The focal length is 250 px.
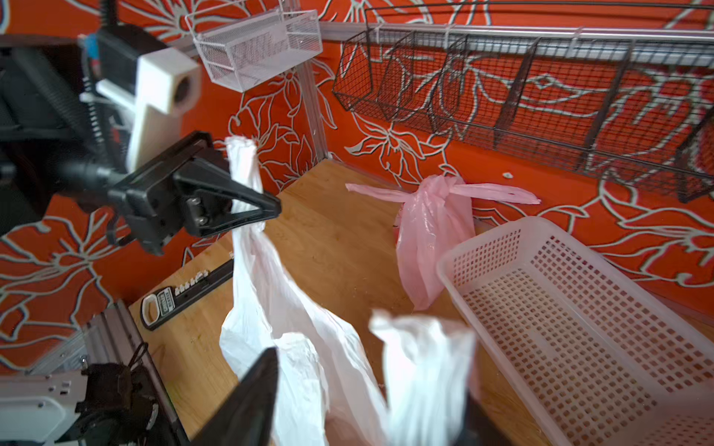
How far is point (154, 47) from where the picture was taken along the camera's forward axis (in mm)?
172

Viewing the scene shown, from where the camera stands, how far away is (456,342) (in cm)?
9.3

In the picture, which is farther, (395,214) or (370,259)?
(395,214)

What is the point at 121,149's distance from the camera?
0.663ft

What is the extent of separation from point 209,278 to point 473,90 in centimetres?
73.4

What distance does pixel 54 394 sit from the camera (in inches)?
12.97

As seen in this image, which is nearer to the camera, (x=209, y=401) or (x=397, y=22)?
(x=209, y=401)

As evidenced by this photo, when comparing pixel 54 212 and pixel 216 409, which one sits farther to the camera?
pixel 54 212

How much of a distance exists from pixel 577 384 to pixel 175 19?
0.98m

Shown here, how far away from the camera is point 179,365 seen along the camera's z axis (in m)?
0.52

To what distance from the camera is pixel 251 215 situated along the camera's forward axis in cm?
22.3

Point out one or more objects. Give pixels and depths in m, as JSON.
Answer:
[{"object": "white perforated basket", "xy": [579, 328], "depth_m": 0.460}]

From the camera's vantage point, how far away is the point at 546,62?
1.363 feet

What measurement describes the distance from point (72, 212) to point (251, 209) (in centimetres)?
56.5

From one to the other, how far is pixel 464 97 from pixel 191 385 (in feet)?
2.54

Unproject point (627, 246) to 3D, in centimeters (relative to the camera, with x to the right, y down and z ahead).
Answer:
(54.8, 5.4, 49.2)

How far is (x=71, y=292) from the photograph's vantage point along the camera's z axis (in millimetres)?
562

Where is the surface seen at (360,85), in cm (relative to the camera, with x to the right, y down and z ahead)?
(2.9, -34.0, 69.0)
